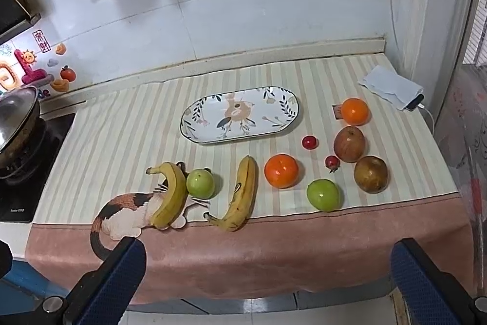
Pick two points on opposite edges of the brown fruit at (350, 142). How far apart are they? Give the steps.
Physical size ≈ 6.6 cm
Opposite edges: (337, 156), (361, 132)
Apparent size = √((361 - 337)² + (156 - 132)²) = 34 px
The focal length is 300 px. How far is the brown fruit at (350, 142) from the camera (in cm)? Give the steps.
Distance = focal length × physical size / apparent size = 300 × 6.6 / 34 = 58.2 cm
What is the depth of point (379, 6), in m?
0.710
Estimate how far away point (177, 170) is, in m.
0.603
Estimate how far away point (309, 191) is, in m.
0.526
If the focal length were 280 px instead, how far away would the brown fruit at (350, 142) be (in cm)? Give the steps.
Distance = focal length × physical size / apparent size = 280 × 6.6 / 34 = 54.4 cm
